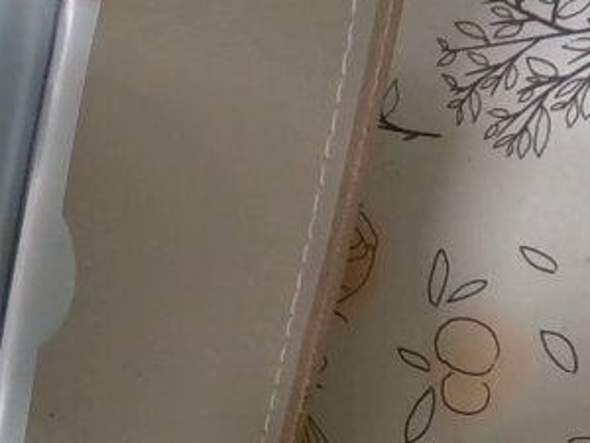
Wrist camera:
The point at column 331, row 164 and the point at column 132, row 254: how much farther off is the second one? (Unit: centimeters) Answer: 2.1
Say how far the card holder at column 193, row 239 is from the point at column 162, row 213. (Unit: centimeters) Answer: 0.8
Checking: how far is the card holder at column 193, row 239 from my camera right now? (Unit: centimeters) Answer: 10.6
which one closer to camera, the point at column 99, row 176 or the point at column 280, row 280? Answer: point at column 280, row 280
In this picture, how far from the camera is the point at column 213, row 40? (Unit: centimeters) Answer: 10.7
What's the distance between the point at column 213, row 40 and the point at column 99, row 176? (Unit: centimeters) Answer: 2.9
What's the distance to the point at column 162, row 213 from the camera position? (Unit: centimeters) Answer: 11.0
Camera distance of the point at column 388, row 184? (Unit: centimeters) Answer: 11.3
